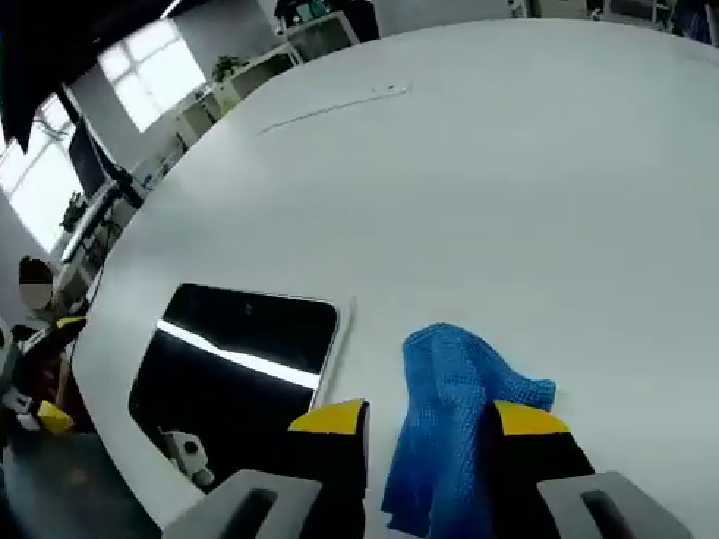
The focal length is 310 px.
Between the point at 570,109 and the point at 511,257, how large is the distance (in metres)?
0.224

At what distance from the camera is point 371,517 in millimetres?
113

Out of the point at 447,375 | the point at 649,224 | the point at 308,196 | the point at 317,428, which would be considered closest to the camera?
the point at 317,428

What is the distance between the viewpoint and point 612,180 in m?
0.169

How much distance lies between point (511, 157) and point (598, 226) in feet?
0.329

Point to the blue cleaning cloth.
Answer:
(454, 424)

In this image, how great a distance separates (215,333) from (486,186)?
0.241 m

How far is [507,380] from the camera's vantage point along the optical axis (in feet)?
0.352

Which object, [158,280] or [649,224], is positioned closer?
[649,224]

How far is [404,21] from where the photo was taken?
32.90 inches

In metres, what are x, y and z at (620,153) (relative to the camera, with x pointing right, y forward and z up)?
(0.221, 0.181, 0.104)

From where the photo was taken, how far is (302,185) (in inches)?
12.63

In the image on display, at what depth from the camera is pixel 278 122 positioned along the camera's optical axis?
0.526 m

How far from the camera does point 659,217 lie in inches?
5.31

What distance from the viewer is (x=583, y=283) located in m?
0.140

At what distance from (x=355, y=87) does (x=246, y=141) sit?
0.229 m

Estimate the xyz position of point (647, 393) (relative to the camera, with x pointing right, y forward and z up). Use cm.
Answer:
(13.6, 9.0, -6.2)

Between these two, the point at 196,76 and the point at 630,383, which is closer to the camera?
the point at 630,383
